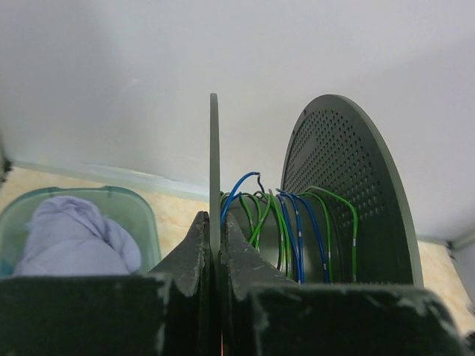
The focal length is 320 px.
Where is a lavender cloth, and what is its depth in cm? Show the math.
Location: (79, 245)
Edge pixels: (28, 235), (130, 235)
Apparent size = 130 - 28 = 102 px
Physical size: about 16.8 cm
Distance = focal length * physical size / apparent size = 320 * 16.8 / 102 = 52.7 cm
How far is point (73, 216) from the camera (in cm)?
55.8
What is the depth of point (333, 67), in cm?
52.4
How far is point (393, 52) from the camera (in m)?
0.502
